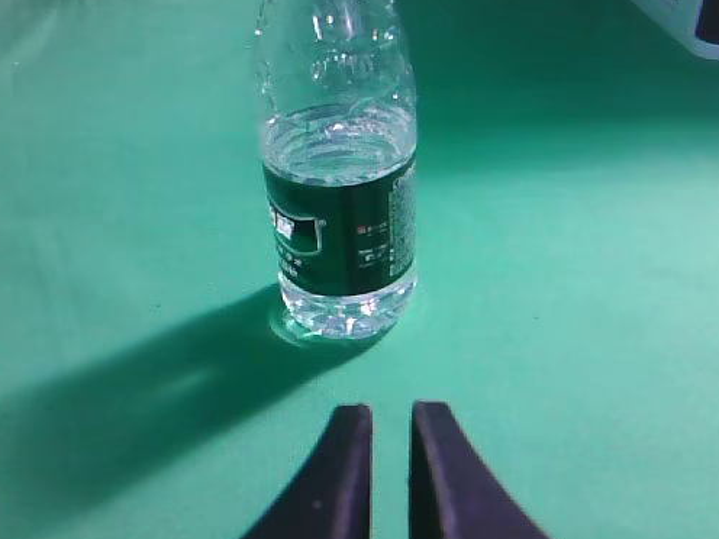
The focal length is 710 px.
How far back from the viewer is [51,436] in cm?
27.5

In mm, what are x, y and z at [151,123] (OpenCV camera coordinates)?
(-134, -94, 468)

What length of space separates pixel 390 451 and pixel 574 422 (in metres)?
0.071

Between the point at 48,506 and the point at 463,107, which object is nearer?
the point at 48,506

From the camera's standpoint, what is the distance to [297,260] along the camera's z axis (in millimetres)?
280

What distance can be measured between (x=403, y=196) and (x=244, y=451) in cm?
11.2

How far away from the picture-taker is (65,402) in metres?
0.288

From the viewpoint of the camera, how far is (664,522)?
0.776ft

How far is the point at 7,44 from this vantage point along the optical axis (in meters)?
0.574

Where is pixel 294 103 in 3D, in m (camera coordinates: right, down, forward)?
(-0.022, -0.056, 0.242)

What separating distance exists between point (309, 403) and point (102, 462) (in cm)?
7.8

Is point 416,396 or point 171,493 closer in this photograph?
point 171,493

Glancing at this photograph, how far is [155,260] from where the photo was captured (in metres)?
0.357

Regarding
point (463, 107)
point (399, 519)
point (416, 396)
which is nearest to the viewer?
point (399, 519)

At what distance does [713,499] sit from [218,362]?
0.636 ft

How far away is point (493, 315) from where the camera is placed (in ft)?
1.038

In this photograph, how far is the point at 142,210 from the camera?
1.283ft

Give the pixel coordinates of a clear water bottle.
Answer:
(339, 164)
